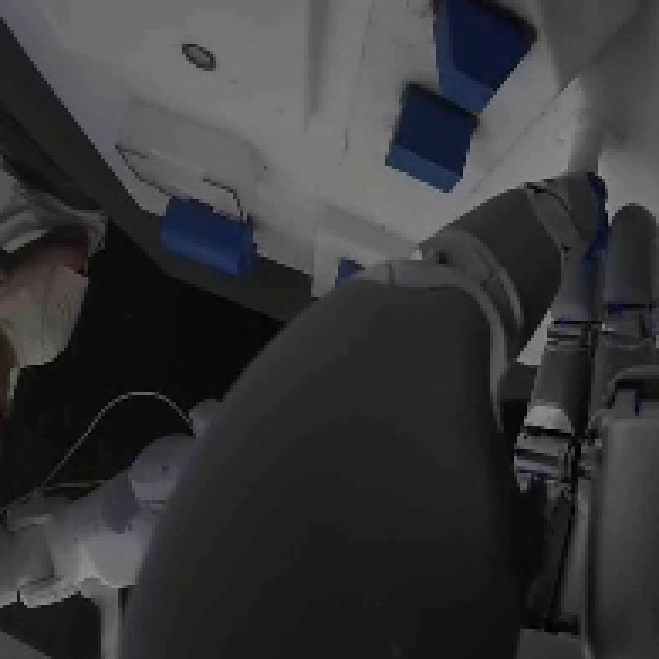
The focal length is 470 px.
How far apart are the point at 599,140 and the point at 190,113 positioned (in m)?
0.18

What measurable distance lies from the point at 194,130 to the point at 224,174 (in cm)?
2.5

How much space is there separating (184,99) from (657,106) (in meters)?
0.19

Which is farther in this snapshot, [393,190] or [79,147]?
[79,147]

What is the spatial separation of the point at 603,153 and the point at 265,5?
0.355 ft

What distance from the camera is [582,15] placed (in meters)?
0.08

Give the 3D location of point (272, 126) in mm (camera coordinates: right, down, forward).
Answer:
(-28, -72, 204)

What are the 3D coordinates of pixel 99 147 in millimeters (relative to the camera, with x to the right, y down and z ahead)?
(-164, -99, 305)

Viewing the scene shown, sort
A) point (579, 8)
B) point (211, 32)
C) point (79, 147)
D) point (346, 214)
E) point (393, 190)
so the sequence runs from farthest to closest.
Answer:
1. point (79, 147)
2. point (346, 214)
3. point (393, 190)
4. point (211, 32)
5. point (579, 8)

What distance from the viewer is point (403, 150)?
126 mm

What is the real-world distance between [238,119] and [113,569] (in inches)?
16.44

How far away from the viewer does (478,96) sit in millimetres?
92

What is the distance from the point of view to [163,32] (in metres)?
0.15

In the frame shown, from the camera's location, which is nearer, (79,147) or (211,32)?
(211,32)

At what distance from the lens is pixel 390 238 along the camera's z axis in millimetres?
261

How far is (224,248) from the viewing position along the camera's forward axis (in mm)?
317

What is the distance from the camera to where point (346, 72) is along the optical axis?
149 millimetres

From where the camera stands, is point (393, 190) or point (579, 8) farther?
point (393, 190)

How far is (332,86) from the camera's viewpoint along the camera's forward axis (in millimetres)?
160

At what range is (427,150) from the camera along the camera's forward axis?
126 millimetres

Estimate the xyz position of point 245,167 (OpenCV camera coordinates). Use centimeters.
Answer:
(-4.3, -6.3, 22.6)

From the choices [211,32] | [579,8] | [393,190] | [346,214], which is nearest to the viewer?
[579,8]

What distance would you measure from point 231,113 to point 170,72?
0.04 metres
